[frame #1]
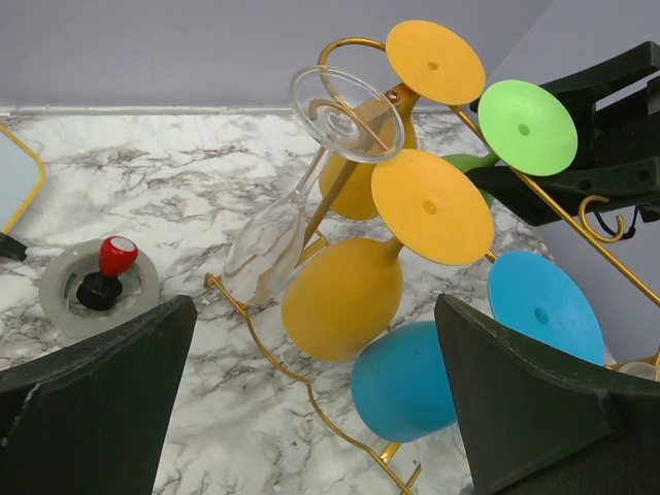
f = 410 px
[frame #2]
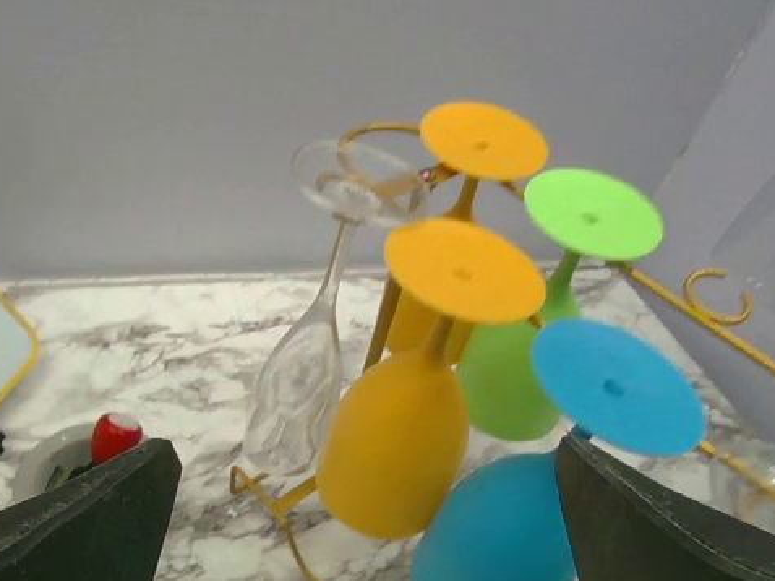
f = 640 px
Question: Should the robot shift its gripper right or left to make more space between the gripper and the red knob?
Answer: Right

